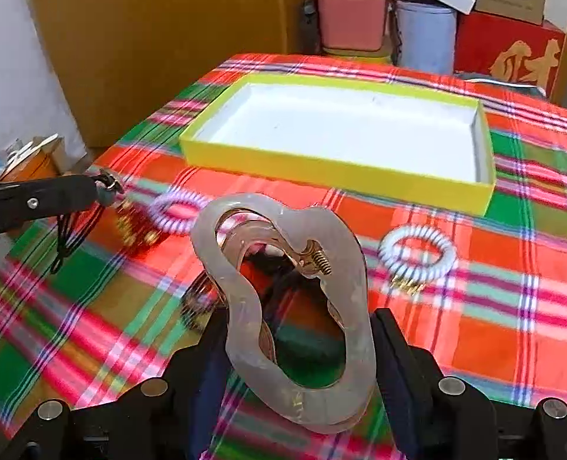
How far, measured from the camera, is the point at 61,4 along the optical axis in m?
0.756

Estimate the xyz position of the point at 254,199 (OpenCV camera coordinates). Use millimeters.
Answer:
(-11, -11, 135)

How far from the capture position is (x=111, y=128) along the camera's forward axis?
1.103 m

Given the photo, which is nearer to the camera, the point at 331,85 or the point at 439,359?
the point at 439,359

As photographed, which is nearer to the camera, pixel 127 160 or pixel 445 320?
pixel 445 320

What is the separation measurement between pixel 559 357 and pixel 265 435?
19.3cm

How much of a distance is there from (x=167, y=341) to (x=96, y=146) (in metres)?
1.214

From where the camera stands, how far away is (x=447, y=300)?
0.724 feet

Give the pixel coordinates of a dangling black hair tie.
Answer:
[69, 239]

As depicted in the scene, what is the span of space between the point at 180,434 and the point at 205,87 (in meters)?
0.492

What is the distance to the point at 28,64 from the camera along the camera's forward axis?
0.864 meters

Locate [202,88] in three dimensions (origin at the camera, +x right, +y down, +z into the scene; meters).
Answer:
(-0.118, -0.202, 0.481)

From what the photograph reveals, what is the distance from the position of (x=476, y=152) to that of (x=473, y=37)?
2.967 ft

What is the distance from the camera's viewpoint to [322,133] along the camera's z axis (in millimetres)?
360

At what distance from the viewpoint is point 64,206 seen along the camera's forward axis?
157 mm

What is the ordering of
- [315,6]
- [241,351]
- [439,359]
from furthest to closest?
1. [315,6]
2. [439,359]
3. [241,351]

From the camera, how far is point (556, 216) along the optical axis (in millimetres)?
255

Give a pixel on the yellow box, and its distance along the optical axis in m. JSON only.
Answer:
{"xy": [337, 163], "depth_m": 0.279}

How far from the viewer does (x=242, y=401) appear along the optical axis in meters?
0.190
